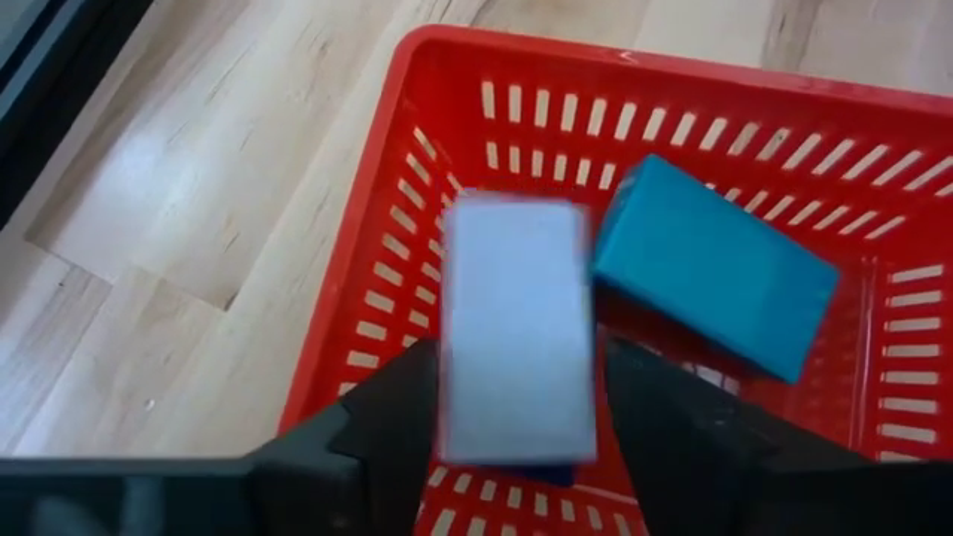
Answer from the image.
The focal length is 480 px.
When the wrist drifts left in the image from above the white block seen at (518, 328), is it going toward or away from the teal block seen at (715, 268)?
A) toward B) away from
B)
If the teal block seen at (715, 268) were knocked directly away from the white block seen at (518, 328), would it slide toward the left or right edge of the picture?
A) right B) left
A)
